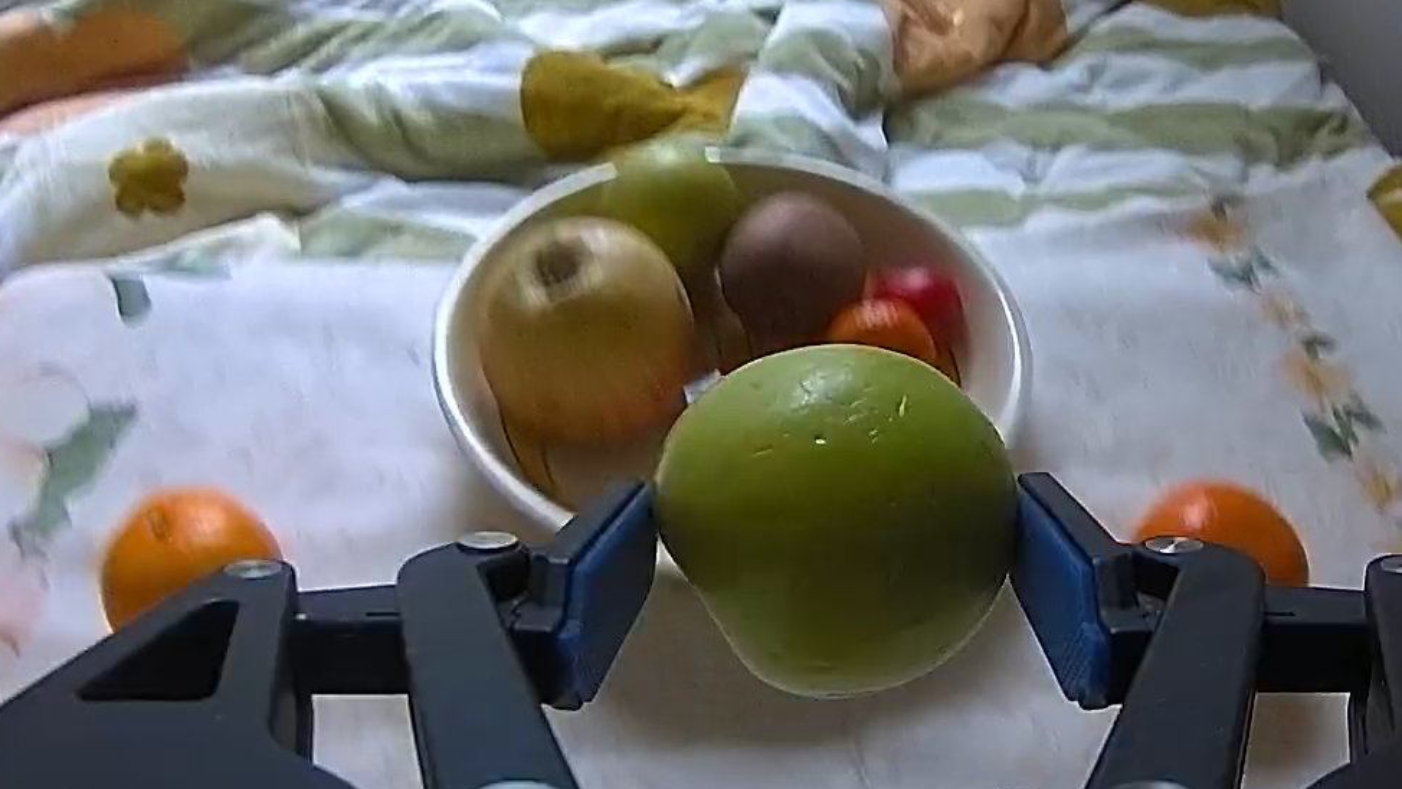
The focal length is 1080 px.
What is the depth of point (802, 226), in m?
0.378
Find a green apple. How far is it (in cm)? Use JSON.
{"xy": [835, 501], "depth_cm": 12.4}
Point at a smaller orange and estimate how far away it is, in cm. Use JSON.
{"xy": [180, 534], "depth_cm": 24.9}
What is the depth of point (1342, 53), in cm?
119.7
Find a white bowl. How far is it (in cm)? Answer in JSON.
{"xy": [900, 235], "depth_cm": 41.3}
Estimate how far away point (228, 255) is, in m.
0.662
